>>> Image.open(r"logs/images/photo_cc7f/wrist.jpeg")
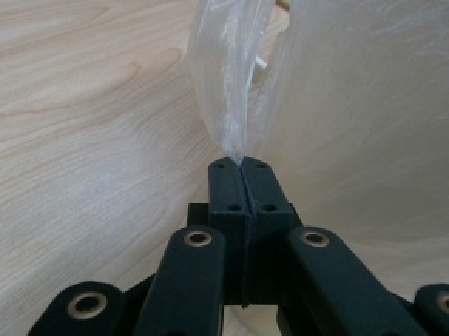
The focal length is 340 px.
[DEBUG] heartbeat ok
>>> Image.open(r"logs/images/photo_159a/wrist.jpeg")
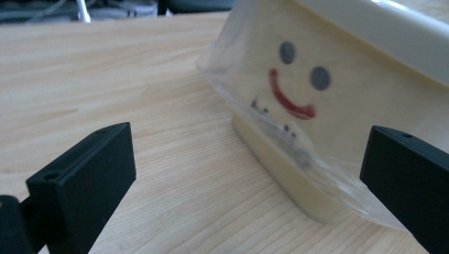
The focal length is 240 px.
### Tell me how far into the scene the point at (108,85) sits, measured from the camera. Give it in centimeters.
26.2 centimetres

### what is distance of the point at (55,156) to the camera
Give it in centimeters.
19.1 centimetres

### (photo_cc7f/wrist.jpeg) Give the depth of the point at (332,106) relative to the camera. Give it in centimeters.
16.3 centimetres

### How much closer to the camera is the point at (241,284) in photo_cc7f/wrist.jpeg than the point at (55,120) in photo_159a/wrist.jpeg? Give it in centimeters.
13.6 centimetres

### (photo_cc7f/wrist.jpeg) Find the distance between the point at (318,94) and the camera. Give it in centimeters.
16.4 centimetres

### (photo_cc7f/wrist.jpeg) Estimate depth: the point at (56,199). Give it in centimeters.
15.8 centimetres

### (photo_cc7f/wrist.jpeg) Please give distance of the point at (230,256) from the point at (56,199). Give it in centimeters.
11.3 centimetres

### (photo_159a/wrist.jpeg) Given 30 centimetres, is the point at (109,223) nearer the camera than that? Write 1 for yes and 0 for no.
1

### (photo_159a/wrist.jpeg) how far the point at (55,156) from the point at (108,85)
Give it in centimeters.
10.0 centimetres

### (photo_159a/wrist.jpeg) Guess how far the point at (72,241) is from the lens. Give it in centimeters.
5.9 centimetres

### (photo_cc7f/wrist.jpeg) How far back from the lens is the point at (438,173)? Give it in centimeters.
16.4 centimetres

